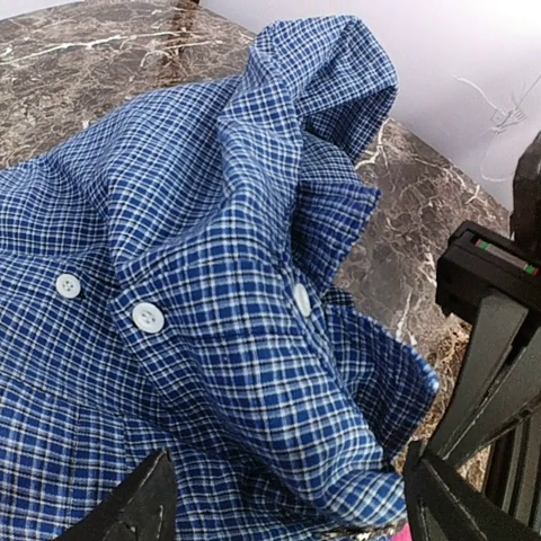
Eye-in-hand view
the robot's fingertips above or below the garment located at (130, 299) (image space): below
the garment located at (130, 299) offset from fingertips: left: 5.3 cm, up: 2.4 cm, forward: 5.2 cm
